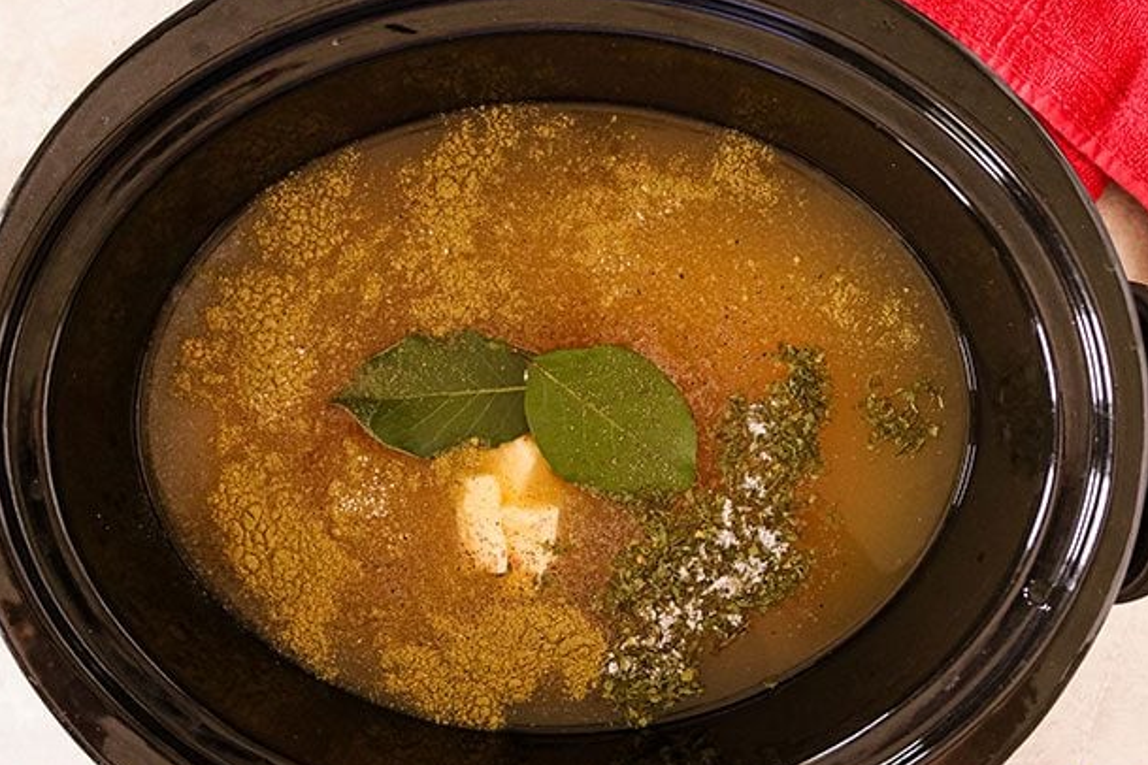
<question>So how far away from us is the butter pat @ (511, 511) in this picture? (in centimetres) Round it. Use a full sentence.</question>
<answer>The distance from the camera to the butter pat @ (511, 511) is 62 centimetres.</answer>
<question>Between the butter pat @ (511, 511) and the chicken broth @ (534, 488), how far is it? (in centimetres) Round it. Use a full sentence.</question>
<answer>A string stretched from the chicken broth @ (534, 488) to the butter pat @ (511, 511) would measure 1 centimetre.</answer>
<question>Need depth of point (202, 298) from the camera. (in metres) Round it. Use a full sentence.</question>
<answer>Point (202, 298) appears at a camera distance of 0.62 metres.</answer>
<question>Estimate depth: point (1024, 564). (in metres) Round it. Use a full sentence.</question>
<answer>Measured from the camera, point (1024, 564) is 0.58 metres away.</answer>
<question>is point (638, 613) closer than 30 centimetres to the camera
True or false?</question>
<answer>false</answer>
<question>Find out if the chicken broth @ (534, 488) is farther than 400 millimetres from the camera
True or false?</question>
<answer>true</answer>
